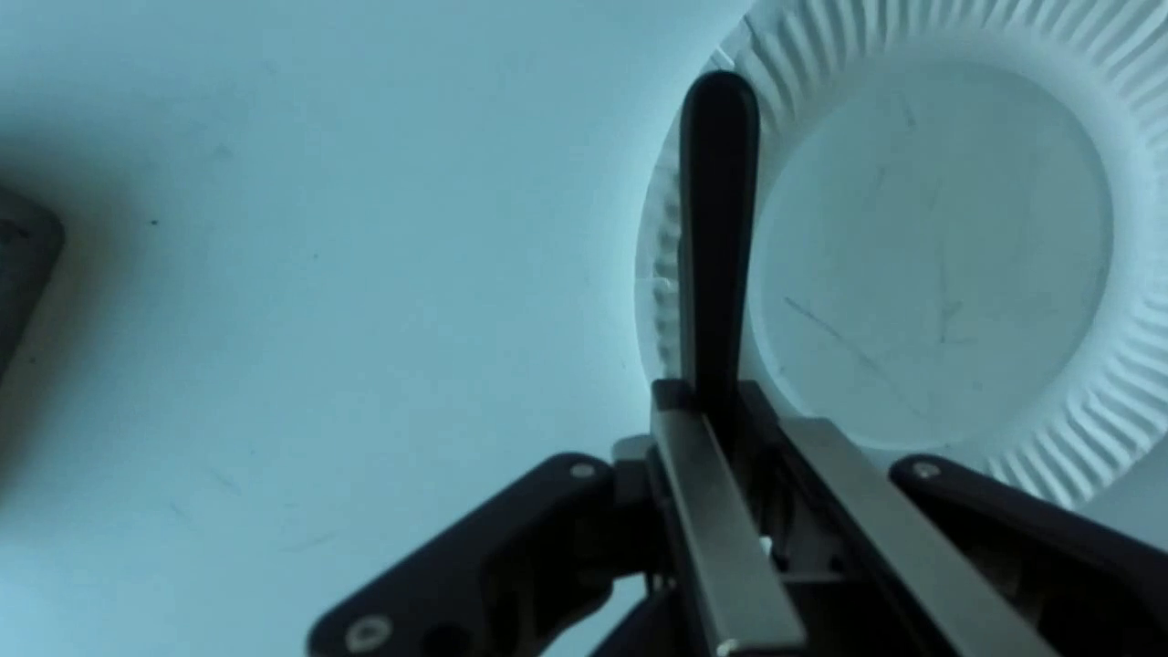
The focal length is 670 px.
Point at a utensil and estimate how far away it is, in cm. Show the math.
Position in the image: (721, 218)
Edge pixels: (715, 424), (720, 70)
Size in pixels = √((720 − 715)² + (424 − 70)²) = 354 px
Actual size ≈ 7.3 cm
Depth = focal length × actual size ÷ size in pixels = 670 × 7.3 ÷ 354 = 13.8 cm
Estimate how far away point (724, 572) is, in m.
0.09
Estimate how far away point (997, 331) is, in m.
0.25
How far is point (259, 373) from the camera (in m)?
0.22
